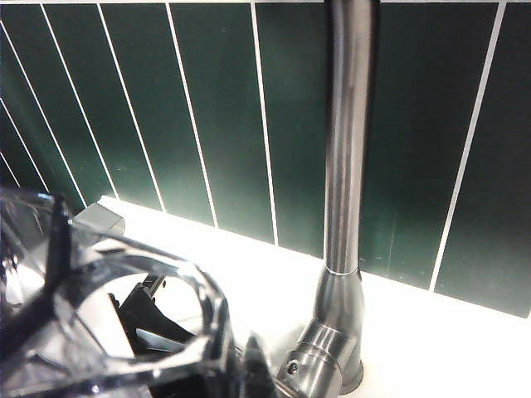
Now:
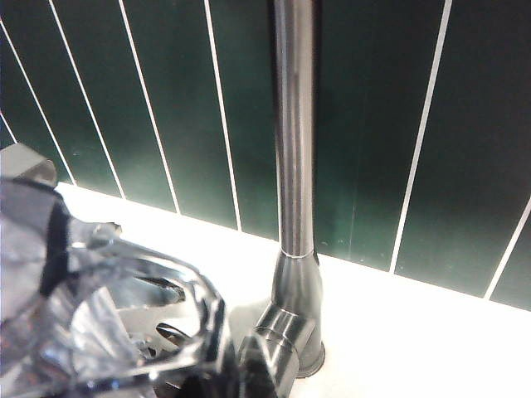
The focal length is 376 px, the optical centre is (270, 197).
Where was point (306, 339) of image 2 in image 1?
[348, 356]
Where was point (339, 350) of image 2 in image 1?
[377, 368]
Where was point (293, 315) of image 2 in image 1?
[335, 331]
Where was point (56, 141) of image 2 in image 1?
[101, 156]
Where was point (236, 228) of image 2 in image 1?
[272, 242]
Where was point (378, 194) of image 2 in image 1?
[420, 212]
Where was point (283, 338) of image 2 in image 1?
[326, 354]
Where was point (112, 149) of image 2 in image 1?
[155, 164]
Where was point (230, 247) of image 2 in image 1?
[266, 261]
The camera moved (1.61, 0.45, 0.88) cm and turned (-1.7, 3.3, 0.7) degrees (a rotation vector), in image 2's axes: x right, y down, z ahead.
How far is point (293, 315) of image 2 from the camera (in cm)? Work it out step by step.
Match in image 1: (335, 331)
Lens distortion: small
Corrected for the turn = (335, 331) rotated by (1.7, -3.3, -0.7) degrees = (314, 317)
Shift in x = 314 − 293 = 21 px
Pixels from centre = 314 − 270 = 44 px
Depth = (focal length × move right − pixels from centre × move ahead) / shift = (376 × 1.61 − 44 × 0.88) / 21 = (605.36 − 38.72) / 21 = 566.64 / 21 = 27.0 cm
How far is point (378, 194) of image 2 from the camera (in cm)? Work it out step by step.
Match in image 1: (420, 212)
Lens distortion: small
Corrected for the turn = (420, 212) rotated by (1.7, -3.3, -0.7) degrees = (395, 199)
Shift in x = 395 − 378 = 17 px
Pixels from centre = 395 − 270 = 125 px
Depth = (focal length × move right − pixels from centre × move ahead) / shift = (376 × 1.61 − 125 × 0.88) / 17 = (605.36 − 110) / 17 = 495.36 / 17 = 29.1 cm
